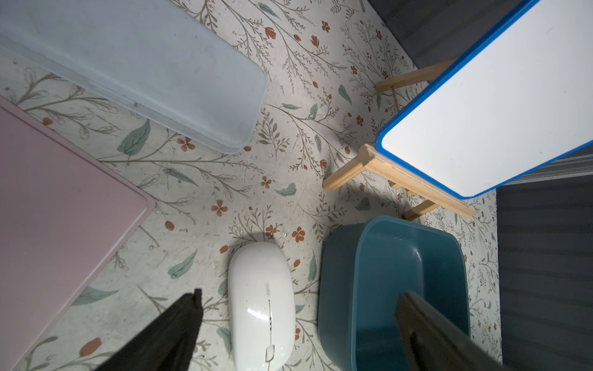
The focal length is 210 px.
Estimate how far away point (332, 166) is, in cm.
28.5
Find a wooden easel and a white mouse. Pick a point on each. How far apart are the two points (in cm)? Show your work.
Wooden easel: at (369, 160), depth ~ 19.6 cm
White mouse: at (260, 281), depth ~ 17.9 cm
Difference in the image plane ~ 14.1 cm
Depth difference = 19.6 - 17.9 = 1.7 cm
Total distance = sqrt(difference in the image plane**2 + depth difference**2) = sqrt(14.1**2 + 1.7**2) = 14.2 cm
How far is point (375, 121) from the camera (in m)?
0.353
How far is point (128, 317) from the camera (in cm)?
15.2
